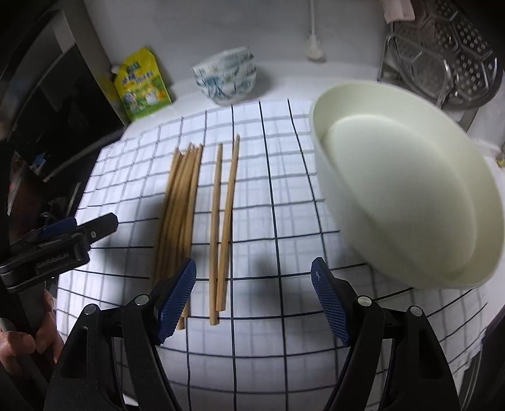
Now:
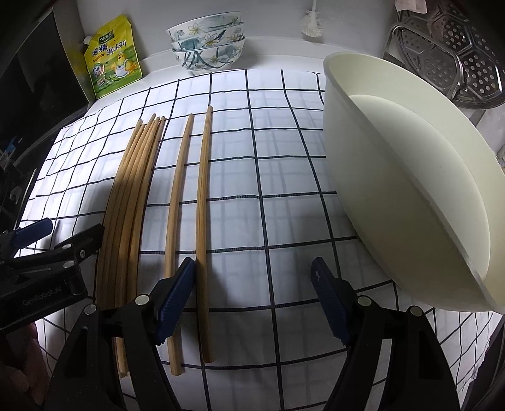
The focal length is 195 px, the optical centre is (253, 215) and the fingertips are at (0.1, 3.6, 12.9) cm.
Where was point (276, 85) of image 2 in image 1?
[284, 114]
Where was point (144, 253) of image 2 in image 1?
[194, 244]
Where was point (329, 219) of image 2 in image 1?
[320, 219]
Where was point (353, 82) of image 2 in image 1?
[341, 108]
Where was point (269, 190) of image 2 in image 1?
[278, 200]
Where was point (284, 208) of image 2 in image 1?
[289, 212]
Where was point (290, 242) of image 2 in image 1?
[292, 234]
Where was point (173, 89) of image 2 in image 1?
[203, 120]
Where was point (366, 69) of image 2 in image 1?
[353, 95]
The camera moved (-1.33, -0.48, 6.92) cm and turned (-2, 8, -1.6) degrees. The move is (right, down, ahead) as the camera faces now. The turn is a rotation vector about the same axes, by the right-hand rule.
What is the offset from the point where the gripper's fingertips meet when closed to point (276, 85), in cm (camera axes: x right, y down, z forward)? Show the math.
Same point in image 1: (284, 114)
Lens distortion: too large to triangulate
Depth by eye ≈ 20.5 cm
Right of the camera ≈ 2.8 cm
Down from the camera ≈ -16.5 cm
From the fingertips = (right, down, depth) - fingertips = (2.8, -16.5, 20.5) - (0.1, 3.6, 12.9) = (2.7, -20.1, 7.6) cm
Is that point where the fingertips would close? no
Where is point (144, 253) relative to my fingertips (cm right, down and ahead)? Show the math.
Same point in image 1: (194, 244)
Lens distortion: too large to triangulate
Depth by eye ≈ 12.3 cm
Right of the camera ≈ -7.9 cm
Down from the camera ≈ 2.7 cm
From the fingertips = (right, down, depth) - fingertips = (-7.9, 2.7, 12.3) - (0.1, 3.6, 12.9) = (-8.0, -0.9, -0.6) cm
Is that point where the fingertips would close? no
